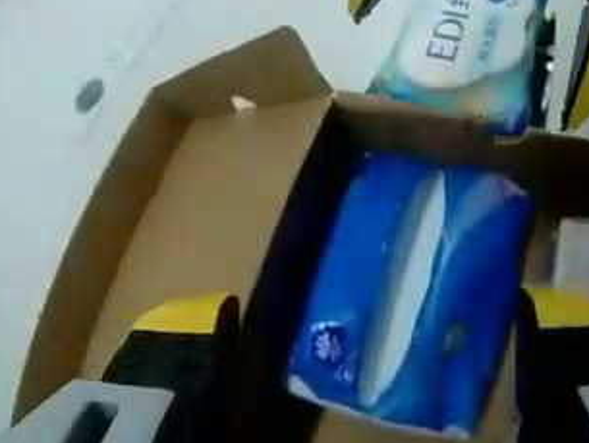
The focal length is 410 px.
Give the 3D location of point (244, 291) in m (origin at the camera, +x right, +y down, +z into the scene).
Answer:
(-0.021, 0.029, 0.167)

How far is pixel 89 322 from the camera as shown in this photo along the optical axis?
0.257 metres

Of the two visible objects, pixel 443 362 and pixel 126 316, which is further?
pixel 126 316

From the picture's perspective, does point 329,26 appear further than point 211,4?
No

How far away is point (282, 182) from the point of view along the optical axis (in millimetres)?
179

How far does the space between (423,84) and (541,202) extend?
3.56 inches

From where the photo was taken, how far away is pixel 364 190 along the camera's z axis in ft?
0.645

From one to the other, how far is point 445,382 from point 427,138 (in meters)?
0.112

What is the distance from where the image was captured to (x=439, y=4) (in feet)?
0.689

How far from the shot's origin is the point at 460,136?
0.167 metres

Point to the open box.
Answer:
(215, 231)

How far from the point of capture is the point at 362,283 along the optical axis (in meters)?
0.181

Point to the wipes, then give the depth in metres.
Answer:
[476, 37], 0.195 metres

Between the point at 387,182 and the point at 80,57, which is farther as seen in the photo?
the point at 80,57

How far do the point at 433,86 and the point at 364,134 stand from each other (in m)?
0.051

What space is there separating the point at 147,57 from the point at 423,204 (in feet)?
1.009

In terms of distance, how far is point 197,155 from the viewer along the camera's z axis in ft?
0.864

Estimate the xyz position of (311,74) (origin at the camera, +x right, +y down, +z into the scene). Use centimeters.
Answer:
(0.7, -6.8, 18.1)

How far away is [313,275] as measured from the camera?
197 millimetres
